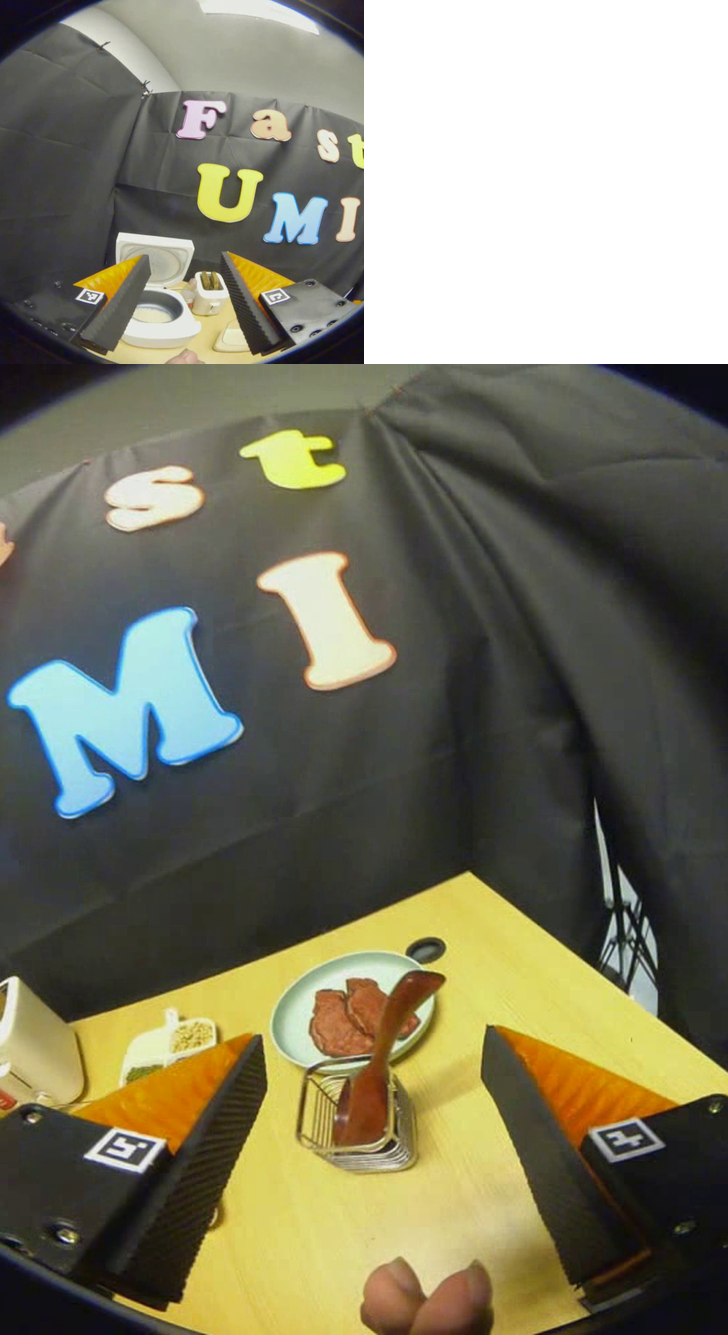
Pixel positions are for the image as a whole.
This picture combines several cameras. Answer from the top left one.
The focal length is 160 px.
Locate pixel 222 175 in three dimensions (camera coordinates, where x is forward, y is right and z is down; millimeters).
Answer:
(870, 224, -40)

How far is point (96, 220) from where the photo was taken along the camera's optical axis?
911 mm

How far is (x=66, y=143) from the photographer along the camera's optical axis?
0.666 m

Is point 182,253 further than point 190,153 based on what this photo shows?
No

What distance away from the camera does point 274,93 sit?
2220 mm

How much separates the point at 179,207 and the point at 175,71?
288.5 cm

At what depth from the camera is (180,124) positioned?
1060mm

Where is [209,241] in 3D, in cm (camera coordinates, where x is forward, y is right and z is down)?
(85.5, 15.6, 38.4)

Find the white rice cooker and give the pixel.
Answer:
(159, 324)

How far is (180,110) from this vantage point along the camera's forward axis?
1091 mm

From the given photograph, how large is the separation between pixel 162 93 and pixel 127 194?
1008 mm

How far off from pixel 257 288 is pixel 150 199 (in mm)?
945

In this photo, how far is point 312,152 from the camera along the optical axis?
0.703 m

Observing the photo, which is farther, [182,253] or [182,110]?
[182,110]

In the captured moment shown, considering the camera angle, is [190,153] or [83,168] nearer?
[83,168]

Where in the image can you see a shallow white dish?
(233,338)

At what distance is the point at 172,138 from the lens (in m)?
1.047

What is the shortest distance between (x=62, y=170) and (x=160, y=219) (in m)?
0.649

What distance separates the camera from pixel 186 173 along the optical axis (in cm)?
95.6
